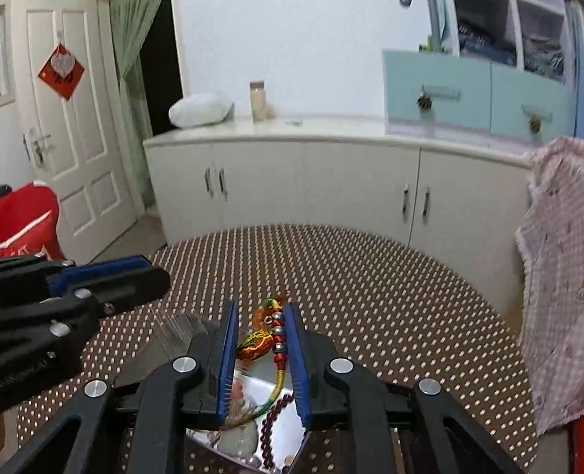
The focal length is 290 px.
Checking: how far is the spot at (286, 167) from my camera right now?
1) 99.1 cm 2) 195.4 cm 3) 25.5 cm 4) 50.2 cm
1)
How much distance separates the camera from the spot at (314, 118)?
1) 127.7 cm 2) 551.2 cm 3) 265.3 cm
1)
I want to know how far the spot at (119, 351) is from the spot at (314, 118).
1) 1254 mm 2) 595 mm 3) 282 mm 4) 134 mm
1)
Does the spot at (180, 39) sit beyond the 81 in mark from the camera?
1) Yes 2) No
2)
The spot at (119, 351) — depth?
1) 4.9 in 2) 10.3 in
2)
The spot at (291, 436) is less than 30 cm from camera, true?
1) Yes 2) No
1)
